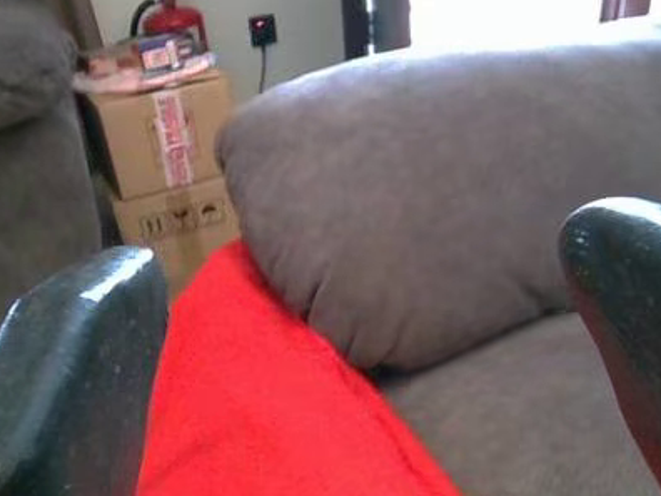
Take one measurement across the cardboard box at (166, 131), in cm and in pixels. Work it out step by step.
Physical span ≈ 16.3 cm
Endpoints: (159, 91), (177, 186)
Span in the image = sqrt((177 - 159)^2 + (186 - 91)^2) = 97 px
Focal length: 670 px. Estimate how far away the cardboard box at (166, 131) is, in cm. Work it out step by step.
Distance = focal length * physical span / span in the image = 670 * 16.3 / 97 = 112.6 cm
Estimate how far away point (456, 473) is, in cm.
35.2
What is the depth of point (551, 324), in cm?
42.9
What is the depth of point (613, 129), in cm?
46.4
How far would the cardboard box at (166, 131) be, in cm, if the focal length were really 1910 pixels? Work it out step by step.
Distance = focal length * physical span / span in the image = 1910 * 16.3 / 97 = 321.0 cm
